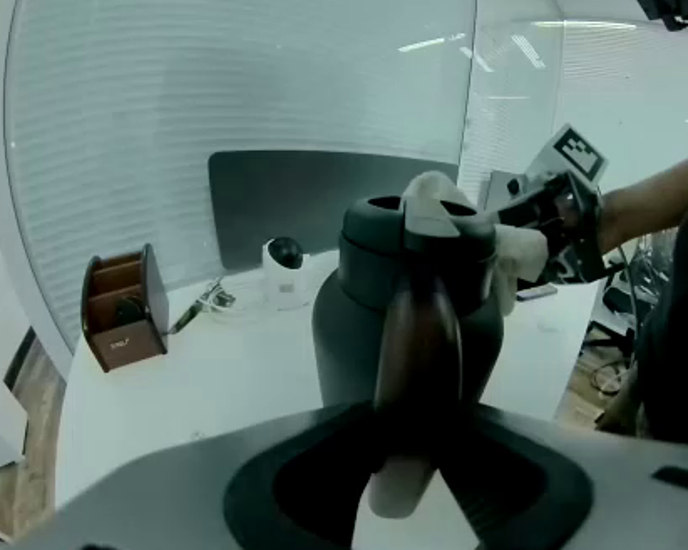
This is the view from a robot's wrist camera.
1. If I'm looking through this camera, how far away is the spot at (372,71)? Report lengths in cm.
56.7
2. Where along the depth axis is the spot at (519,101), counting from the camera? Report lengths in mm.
974
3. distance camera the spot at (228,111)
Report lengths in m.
0.458
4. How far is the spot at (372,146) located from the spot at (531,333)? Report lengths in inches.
24.2
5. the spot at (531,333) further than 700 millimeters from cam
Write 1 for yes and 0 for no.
0
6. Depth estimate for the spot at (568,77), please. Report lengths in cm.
111.8
